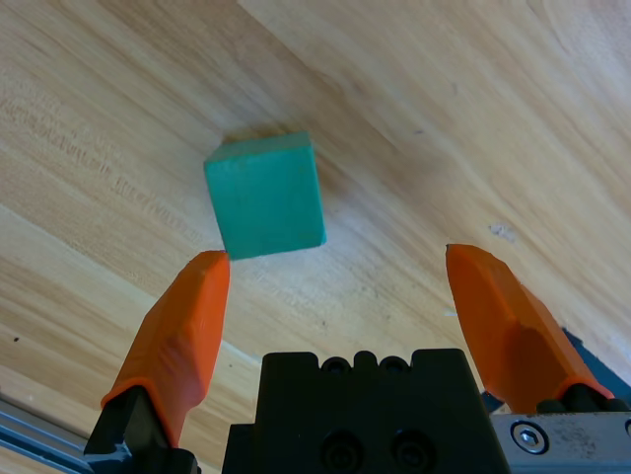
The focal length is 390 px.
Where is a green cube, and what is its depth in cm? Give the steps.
Location: (263, 187)
Edge pixels: (213, 205), (318, 187)
Size in the image = √((318 - 213)² + (205 - 187)²) = 107 px
Physical size ≈ 4.0 cm
Distance from the camera = focal length · physical size / size in the image = 390 · 4.0 / 107 = 14.6 cm
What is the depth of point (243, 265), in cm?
20.1
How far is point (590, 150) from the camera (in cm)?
18.6
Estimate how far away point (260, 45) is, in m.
0.16
